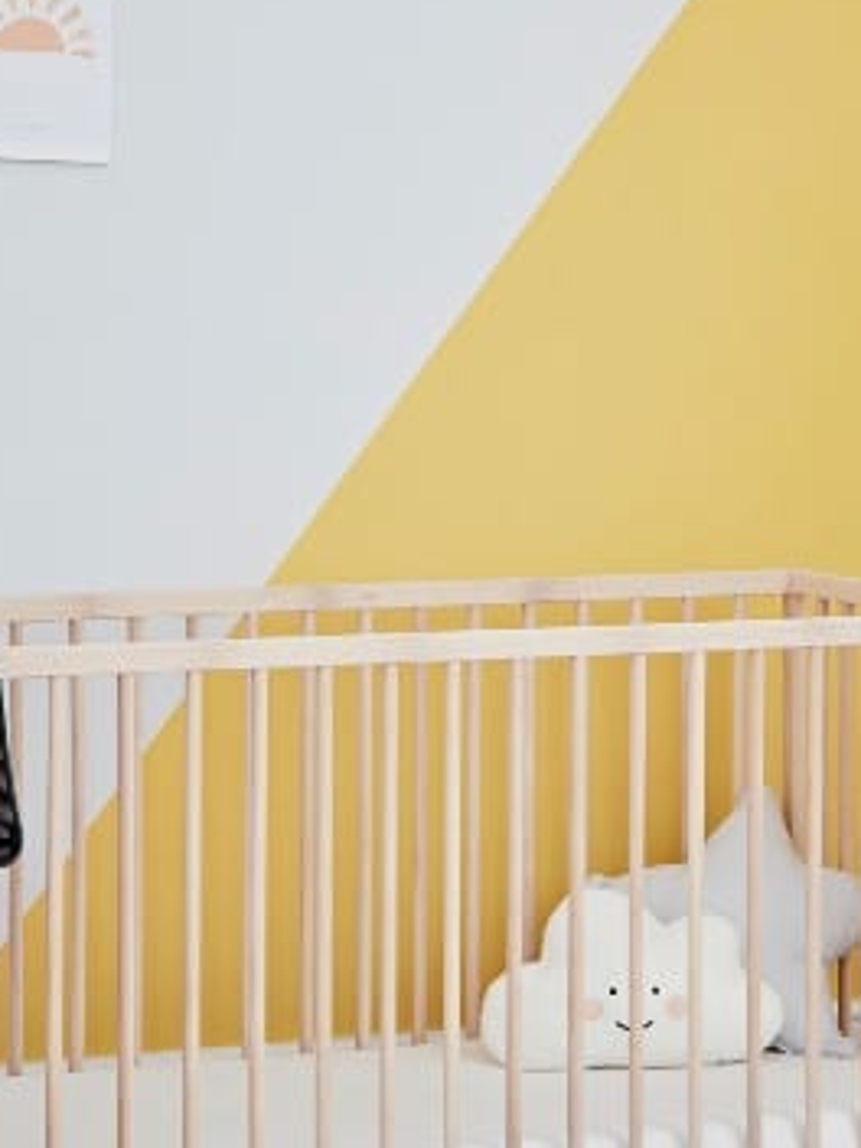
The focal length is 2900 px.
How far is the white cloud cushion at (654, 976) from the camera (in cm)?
337.7
